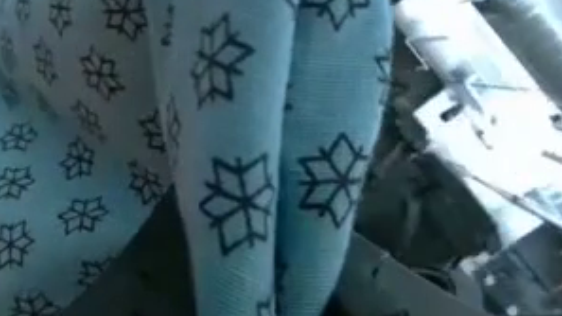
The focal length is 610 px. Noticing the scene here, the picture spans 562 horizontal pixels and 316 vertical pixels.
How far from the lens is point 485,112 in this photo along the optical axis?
464.9 cm

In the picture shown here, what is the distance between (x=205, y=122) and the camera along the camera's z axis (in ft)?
0.22

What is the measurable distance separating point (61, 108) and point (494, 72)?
4.73 meters

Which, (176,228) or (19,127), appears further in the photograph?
(19,127)

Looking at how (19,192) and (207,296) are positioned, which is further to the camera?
(19,192)

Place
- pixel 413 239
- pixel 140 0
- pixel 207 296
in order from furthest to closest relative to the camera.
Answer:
pixel 413 239 > pixel 140 0 > pixel 207 296

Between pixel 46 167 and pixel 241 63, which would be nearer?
pixel 241 63

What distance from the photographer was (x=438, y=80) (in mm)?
4684

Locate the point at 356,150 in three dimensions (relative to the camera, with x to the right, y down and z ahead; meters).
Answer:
(0.008, -0.001, 0.072)

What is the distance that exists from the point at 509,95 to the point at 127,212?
474.4 centimetres

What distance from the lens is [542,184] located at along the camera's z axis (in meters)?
4.63

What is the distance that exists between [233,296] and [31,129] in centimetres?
6.9

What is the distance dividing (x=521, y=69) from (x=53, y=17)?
471.8 centimetres

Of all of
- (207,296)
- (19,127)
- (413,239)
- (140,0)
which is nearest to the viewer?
(207,296)

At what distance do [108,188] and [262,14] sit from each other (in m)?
0.05

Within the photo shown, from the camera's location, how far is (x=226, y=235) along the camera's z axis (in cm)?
6.6

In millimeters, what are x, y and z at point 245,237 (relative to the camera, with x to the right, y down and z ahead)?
(-4, 8, 66)

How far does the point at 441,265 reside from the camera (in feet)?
1.17

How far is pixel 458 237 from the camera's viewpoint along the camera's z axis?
36.1cm

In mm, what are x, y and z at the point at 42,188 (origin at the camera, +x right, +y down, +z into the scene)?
(-45, 6, 110)

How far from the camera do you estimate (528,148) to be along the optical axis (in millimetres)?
4600

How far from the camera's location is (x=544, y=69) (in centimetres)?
439.0
